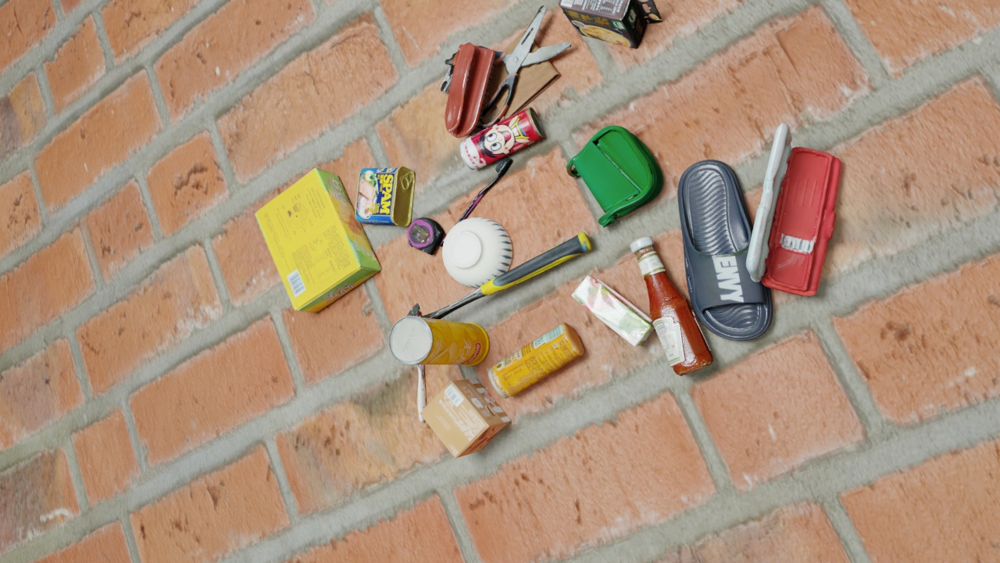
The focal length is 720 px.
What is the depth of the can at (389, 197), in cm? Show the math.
Edges: (356, 196), (413, 196)
Physical size ≈ 9.8 cm
Size in the image = 413 - 356 = 57 px
Depth = focal length × physical size / size in the image = 720 × 9.8 / 57 = 123.8 cm
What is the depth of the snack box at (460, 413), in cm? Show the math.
Edges: (442, 390), (487, 443)
Physical size ≈ 11.0 cm
Size in the image = √((487 - 442)² + (443 - 390)²) = 70 px
Depth = focal length × physical size / size in the image = 720 × 11.0 / 70 = 113.1 cm
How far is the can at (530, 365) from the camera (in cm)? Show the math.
Edges: (492, 387), (578, 335)
Physical size ≈ 15.5 cm
Size in the image = √((578 - 492)² + (387 - 335)²) = 100 px
Depth = focal length × physical size / size in the image = 720 × 15.5 / 100 = 111.6 cm
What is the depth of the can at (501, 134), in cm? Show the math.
Edges: (462, 159), (538, 121)
Physical size ≈ 13.8 cm
Size in the image = √((538 - 462)² + (159 - 121)²) = 85 px
Depth = focal length × physical size / size in the image = 720 × 13.8 / 85 = 116.9 cm
